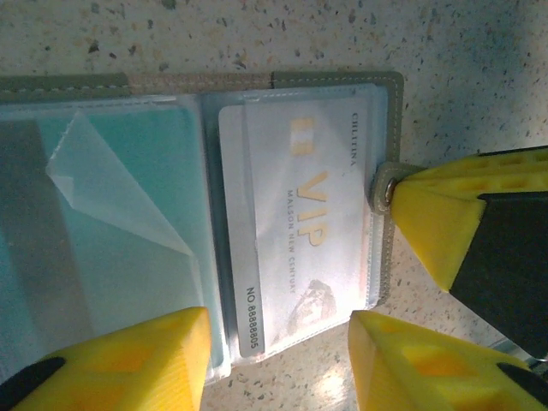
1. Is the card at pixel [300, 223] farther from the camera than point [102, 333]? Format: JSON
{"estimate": true}
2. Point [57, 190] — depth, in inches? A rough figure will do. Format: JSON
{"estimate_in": 3}
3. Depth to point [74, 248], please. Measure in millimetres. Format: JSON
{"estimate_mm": 84}
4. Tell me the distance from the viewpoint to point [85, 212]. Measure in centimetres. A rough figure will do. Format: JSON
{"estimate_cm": 8}
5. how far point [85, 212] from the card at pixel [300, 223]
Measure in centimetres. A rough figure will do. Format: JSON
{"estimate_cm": 6}
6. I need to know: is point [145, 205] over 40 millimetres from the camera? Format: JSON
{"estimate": true}
